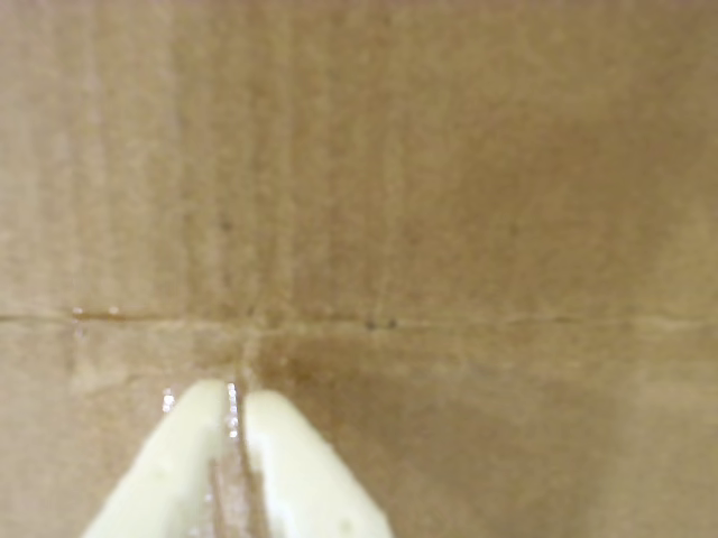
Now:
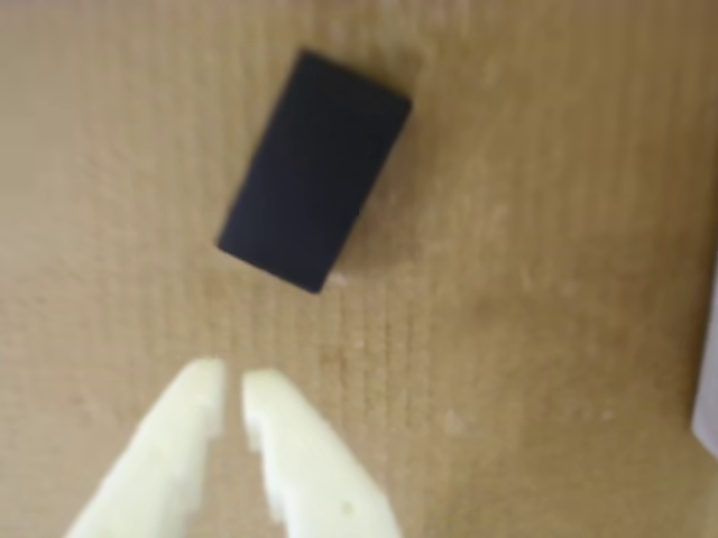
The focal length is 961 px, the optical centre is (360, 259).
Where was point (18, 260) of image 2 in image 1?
out of view
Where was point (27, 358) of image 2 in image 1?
out of view
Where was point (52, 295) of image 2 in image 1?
out of view
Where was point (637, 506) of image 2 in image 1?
[621, 128]
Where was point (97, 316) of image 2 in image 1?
out of view
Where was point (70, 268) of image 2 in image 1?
out of view
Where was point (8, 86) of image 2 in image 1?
out of view
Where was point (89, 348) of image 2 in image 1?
out of view
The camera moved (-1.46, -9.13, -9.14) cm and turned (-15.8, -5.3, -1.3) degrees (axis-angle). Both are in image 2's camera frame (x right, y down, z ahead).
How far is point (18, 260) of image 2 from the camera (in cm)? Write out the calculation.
Match in image 1: out of view, so can't triangulate
Depth ~ 17.3 cm
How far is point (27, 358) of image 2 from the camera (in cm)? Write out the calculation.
Match in image 1: out of view, so can't triangulate
Depth ~ 18.2 cm
